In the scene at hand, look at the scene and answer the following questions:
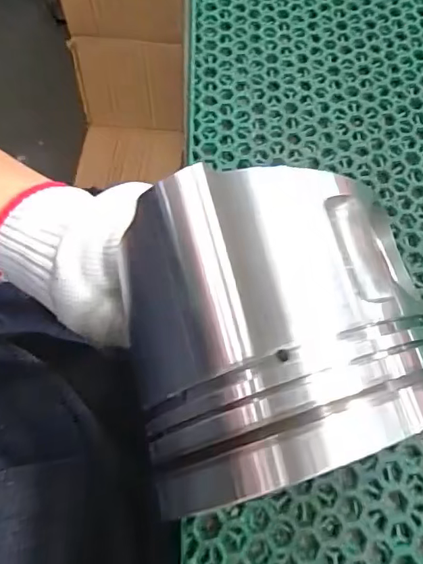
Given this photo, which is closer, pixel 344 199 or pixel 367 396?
pixel 367 396

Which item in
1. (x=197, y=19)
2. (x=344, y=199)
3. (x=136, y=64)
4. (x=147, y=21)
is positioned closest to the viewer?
(x=344, y=199)

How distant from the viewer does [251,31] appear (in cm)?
30.6

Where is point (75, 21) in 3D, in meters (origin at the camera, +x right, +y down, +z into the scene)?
(-0.252, -0.486, 0.879)

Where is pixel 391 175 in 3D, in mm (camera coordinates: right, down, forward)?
(109, -64, 272)

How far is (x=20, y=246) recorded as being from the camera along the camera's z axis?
24.8 centimetres

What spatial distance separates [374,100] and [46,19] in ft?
3.633

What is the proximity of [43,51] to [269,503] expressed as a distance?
1.258 m

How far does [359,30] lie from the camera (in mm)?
299

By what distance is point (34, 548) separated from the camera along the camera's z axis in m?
0.321

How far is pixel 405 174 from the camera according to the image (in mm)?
271

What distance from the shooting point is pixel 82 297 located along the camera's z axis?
22.2cm

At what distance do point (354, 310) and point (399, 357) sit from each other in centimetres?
1.9

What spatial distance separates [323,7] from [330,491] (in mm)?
297

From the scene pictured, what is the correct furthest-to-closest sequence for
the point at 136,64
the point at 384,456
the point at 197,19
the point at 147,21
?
1. the point at 136,64
2. the point at 147,21
3. the point at 197,19
4. the point at 384,456

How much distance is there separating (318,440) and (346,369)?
0.065ft

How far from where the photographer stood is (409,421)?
141 millimetres

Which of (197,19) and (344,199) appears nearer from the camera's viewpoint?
(344,199)

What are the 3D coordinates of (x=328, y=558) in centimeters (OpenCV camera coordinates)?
(5.4, 11.7, 23.5)

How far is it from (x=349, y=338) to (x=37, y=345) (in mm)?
318

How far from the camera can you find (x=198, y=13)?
0.313 m

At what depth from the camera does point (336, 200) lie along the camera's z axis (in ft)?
0.530
